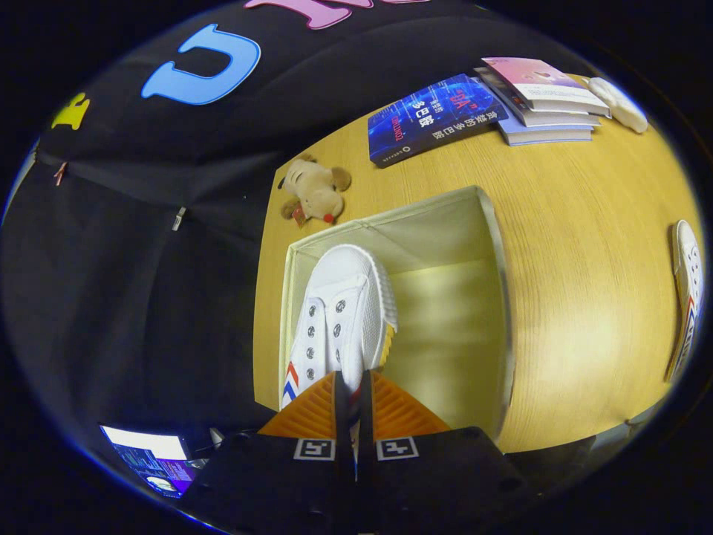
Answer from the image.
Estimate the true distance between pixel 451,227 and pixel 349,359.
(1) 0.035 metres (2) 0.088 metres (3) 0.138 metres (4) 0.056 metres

(3) 0.138 metres

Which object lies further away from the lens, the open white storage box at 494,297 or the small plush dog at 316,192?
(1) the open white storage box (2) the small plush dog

(2) the small plush dog

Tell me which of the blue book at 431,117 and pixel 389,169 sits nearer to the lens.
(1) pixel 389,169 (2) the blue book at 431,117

(2) the blue book at 431,117

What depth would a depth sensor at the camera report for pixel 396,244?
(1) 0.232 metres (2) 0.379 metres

(1) 0.232 metres

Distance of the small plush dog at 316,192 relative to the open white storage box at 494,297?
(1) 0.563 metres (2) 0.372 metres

(2) 0.372 metres

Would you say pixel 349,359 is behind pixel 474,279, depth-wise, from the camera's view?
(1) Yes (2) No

(2) No

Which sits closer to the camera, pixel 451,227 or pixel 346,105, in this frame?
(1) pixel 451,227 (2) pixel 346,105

(1) pixel 451,227

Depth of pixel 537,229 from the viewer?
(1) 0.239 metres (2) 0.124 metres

(1) 0.239 metres

